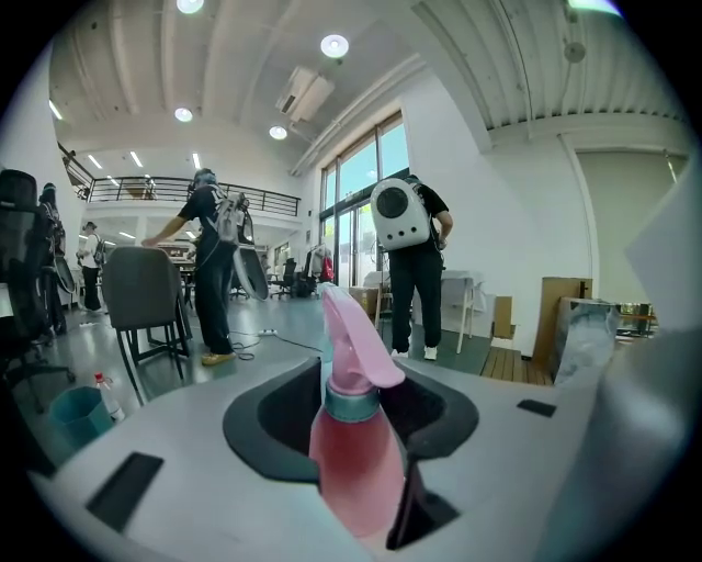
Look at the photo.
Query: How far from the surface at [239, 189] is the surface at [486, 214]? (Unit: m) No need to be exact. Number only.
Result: 6.3
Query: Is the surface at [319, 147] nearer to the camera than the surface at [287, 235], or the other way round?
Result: surface at [319, 147]
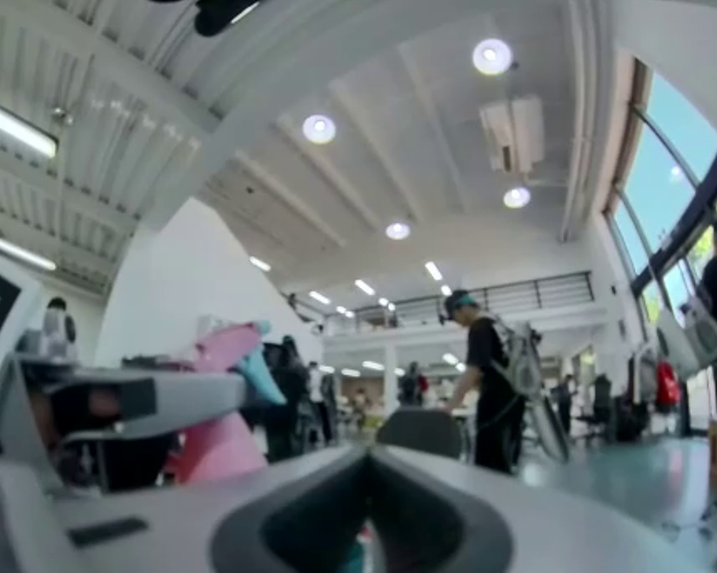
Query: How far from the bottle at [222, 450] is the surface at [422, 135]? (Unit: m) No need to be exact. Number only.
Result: 6.1
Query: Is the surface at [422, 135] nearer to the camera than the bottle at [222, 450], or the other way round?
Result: bottle at [222, 450]
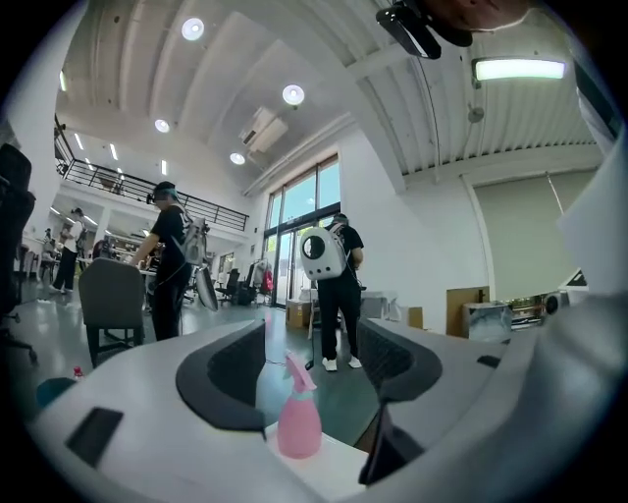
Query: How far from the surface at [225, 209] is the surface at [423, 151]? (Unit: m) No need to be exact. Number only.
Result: 6.3
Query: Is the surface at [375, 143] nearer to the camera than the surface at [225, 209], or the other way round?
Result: surface at [375, 143]
